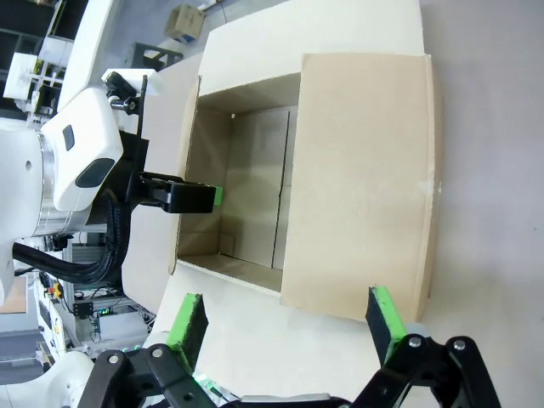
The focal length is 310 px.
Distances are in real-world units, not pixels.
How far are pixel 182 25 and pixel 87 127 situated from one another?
2.07 metres

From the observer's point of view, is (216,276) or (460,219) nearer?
(460,219)

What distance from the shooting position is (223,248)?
1.688ft

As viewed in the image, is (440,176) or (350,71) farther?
(440,176)

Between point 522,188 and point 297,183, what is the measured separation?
0.825 ft

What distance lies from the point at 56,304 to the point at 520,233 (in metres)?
2.31

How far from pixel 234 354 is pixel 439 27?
48.4 cm

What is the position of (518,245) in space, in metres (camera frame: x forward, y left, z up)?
(0.259, -0.268, -0.037)

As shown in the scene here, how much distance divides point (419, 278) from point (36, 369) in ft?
17.00

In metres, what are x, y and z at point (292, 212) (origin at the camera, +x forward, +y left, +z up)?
(0.275, -0.017, -0.001)

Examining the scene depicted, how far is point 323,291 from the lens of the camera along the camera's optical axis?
259 mm

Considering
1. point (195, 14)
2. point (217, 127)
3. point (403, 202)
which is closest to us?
point (403, 202)

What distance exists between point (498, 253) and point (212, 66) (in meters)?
0.46

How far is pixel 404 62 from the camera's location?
0.23 m

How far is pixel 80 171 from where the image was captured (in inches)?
7.24

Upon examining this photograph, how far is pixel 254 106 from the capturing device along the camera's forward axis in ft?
1.51

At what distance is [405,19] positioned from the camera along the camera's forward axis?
0.822 ft

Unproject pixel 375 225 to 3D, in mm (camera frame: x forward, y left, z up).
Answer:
(243, -83, -12)

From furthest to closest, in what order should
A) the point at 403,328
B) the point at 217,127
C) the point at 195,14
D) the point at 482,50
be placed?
the point at 195,14 > the point at 217,127 > the point at 482,50 > the point at 403,328

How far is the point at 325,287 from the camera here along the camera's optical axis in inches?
10.17

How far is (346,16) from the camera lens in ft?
0.95

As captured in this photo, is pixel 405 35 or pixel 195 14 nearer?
pixel 405 35

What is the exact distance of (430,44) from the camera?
318 mm
